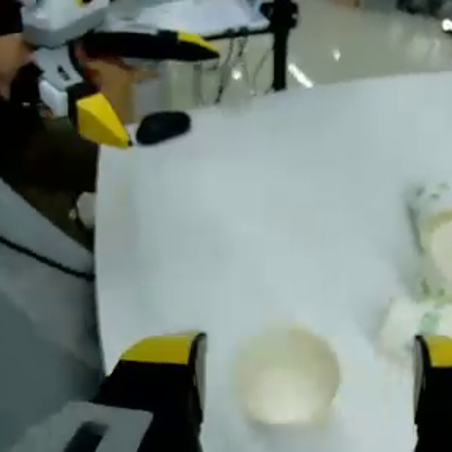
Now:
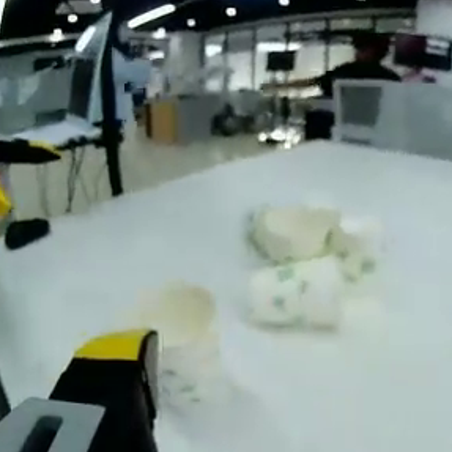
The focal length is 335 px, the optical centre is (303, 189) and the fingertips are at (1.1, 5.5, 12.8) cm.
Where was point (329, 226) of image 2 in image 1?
out of view
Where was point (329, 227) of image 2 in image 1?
out of view
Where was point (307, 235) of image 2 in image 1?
out of view
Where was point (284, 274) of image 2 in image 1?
[428, 321]
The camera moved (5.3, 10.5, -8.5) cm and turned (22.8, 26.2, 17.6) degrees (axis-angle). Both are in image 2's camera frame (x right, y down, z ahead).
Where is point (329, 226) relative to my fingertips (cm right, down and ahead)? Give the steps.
In image 1: out of view, so can't triangulate
Depth ≈ 35.8 cm
Right of the camera = (x - centre x) · depth / focal length = (329 - 303) · 35.8 / 335 = 2.8 cm
Down from the camera = (y - centre y) · depth / focal length = (226 - 189) · 35.8 / 335 = 4.0 cm
From the fingertips = (right, down, depth) - fingertips = (2.8, 4.0, 35.8) - (1.1, 5.5, 12.8) = (1.7, -1.5, 23.0) cm
Between the fingers? no
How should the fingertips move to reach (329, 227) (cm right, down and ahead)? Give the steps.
In image 1: out of view, so can't triangulate
Depth ≈ 35.5 cm
Right of the camera = (x - centre x) · depth / focal length = (329 - 303) · 35.5 / 335 = 2.8 cm
Down from the camera = (y - centre y) · depth / focal length = (227 - 189) · 35.5 / 335 = 4.0 cm
From the fingertips = (right, down, depth) - fingertips = (2.8, 4.0, 35.5) - (1.1, 5.5, 12.8) = (1.7, -1.5, 22.7) cm
Between the fingers? no
